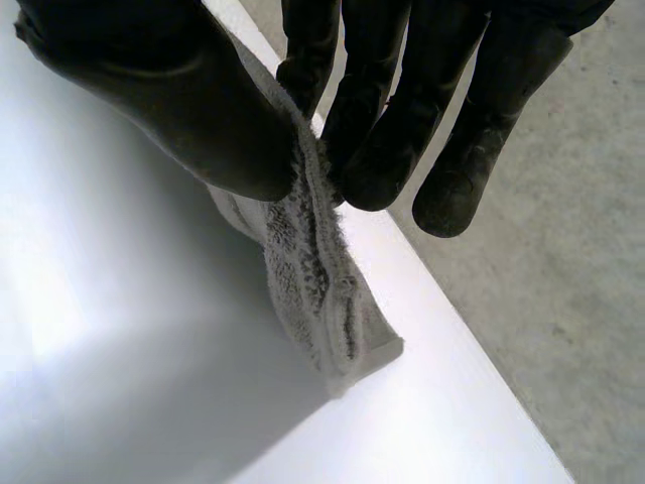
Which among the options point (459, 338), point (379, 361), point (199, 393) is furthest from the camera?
point (459, 338)

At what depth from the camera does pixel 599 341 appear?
1.701ft

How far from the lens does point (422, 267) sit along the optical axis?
0.637 metres

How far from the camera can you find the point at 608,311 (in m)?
0.510

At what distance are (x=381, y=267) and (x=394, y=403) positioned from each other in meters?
0.191

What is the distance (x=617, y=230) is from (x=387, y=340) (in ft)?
1.075

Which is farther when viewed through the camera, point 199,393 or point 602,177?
point 602,177

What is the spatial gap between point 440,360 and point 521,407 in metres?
0.182

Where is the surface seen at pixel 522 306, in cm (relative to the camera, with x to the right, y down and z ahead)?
(29.4, 9.7, 56.9)

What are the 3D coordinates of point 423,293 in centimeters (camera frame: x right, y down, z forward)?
(15.4, 8.1, 58.2)

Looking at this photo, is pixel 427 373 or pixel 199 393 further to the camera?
pixel 427 373

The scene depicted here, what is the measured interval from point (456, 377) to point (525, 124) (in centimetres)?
35.5

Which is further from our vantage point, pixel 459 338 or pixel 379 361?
pixel 459 338

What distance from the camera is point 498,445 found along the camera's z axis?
484mm

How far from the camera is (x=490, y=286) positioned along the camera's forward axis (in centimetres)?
59.3

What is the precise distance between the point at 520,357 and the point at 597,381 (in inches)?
3.71

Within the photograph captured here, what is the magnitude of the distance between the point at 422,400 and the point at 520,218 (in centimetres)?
29.6

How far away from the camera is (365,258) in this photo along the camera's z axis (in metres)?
0.526

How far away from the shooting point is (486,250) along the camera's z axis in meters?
0.592

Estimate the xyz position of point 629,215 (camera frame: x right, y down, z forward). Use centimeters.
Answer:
(38.5, -2.9, 48.7)

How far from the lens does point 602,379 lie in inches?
20.52

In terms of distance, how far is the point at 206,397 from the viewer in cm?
27.5

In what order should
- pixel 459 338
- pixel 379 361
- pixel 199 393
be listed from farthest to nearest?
pixel 459 338
pixel 379 361
pixel 199 393
